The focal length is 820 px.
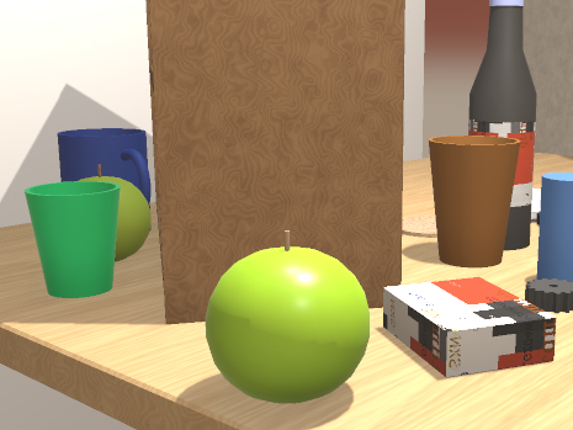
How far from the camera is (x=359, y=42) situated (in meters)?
0.529

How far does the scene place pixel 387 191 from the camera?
551mm

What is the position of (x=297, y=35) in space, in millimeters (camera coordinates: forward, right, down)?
(522, 7, -114)

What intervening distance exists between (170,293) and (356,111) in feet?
0.556

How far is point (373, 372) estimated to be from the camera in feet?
1.484

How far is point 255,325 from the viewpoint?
382 millimetres

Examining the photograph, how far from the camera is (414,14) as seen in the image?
1.537m

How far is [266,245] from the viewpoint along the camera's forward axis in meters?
0.545

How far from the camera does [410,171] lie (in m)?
1.204

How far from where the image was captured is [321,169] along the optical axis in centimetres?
54.1

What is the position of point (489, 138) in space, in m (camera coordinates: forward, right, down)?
(0.699, 0.176, -0.067)

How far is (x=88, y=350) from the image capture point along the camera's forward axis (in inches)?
19.74

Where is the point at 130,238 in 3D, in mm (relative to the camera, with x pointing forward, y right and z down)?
(682, -126, 19)
